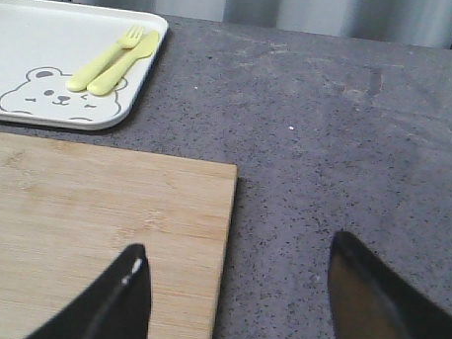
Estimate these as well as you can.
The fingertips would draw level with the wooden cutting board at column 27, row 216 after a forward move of 0.197 m.
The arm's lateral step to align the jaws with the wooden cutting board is 0.146 m to the left.
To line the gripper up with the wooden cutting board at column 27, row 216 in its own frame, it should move 0.146 m to the left and 0.095 m down.
